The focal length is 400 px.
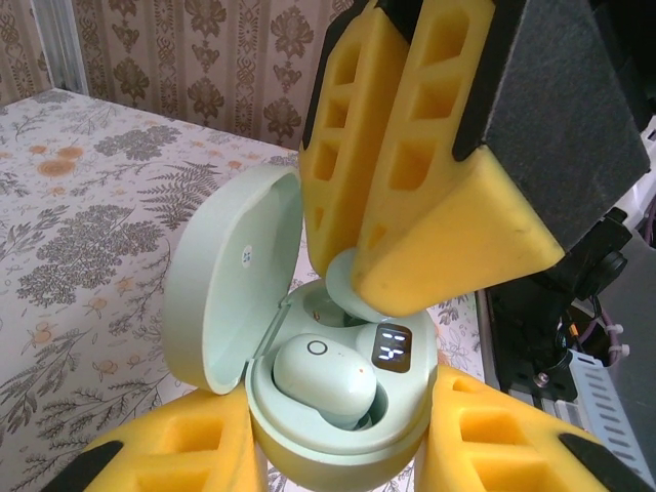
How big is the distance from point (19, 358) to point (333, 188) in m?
0.33

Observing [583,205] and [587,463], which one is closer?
[587,463]

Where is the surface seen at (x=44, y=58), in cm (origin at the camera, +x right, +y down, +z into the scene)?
(-49.2, -32.2, 67.8)

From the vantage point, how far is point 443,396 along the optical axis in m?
0.07

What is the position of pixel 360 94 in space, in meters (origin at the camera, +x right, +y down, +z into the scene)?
(0.007, -0.034, 0.090)

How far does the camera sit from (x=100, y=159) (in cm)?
52.8

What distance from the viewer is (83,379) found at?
296 millimetres

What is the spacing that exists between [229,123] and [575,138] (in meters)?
0.72

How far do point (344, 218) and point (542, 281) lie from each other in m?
0.35

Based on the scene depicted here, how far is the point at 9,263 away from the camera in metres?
0.37

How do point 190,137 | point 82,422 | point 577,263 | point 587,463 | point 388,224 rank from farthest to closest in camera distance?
point 190,137 > point 577,263 > point 82,422 > point 388,224 > point 587,463

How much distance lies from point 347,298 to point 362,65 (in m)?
0.05

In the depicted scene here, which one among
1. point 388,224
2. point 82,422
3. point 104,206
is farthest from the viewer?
point 104,206

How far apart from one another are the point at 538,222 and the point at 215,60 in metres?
0.70

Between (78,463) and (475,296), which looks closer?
(78,463)

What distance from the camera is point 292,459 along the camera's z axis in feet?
0.23

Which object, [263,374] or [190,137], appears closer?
[263,374]

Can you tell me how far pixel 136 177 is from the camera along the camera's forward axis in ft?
1.67

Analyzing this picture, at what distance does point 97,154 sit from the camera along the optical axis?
535 mm

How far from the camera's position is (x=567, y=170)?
7.1 centimetres

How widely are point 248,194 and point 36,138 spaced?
62.1cm

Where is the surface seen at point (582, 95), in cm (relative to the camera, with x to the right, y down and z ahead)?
(4.3, -2.6, 6.8)

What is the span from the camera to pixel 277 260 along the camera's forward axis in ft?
0.33
